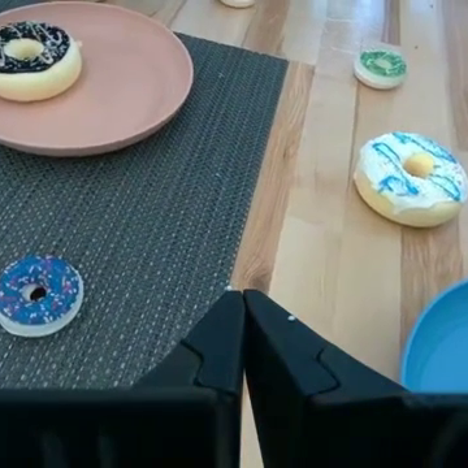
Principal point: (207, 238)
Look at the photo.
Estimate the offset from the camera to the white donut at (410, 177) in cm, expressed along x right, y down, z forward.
(14.6, -4.4, 30.2)
